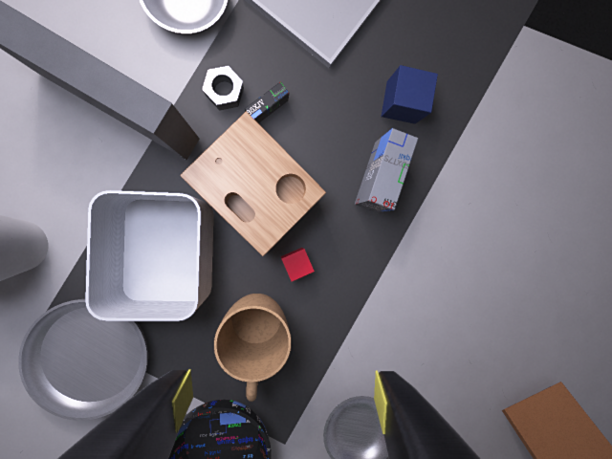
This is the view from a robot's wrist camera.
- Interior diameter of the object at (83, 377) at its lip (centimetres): 12
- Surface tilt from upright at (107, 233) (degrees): 0
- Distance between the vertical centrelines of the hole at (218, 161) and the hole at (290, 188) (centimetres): 7
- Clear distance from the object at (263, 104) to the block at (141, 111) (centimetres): 6
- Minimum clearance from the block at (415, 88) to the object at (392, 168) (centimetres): 3
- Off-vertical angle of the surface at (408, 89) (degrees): 90
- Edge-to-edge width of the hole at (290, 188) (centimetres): 3
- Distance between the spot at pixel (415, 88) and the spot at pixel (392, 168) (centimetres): 10
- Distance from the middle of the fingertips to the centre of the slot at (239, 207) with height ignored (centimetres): 9
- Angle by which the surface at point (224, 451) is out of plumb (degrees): 90
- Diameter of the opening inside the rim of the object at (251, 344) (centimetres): 7
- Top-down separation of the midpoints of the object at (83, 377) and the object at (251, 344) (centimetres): 18
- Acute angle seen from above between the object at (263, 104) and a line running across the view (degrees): 39
